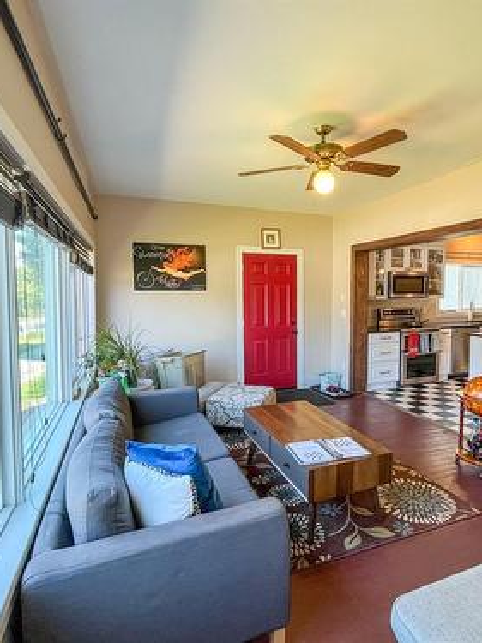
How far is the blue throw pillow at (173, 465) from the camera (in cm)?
160.8
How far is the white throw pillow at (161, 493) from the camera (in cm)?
148.9
